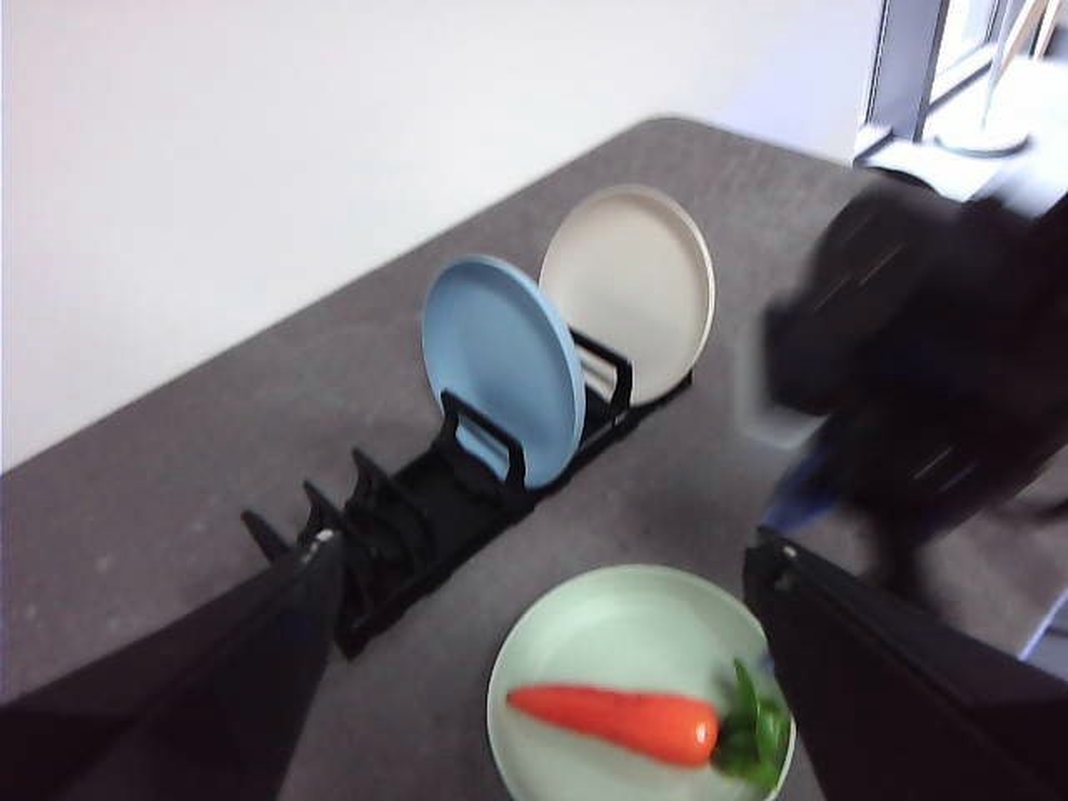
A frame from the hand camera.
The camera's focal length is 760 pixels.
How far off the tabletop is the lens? 522 mm
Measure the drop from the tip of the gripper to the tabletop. 411 mm
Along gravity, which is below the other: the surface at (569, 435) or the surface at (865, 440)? The surface at (569, 435)
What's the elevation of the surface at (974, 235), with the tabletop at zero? 342 mm
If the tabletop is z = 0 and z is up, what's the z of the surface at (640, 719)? 43 mm
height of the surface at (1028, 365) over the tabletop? 308 mm
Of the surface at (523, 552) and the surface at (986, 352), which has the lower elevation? The surface at (523, 552)
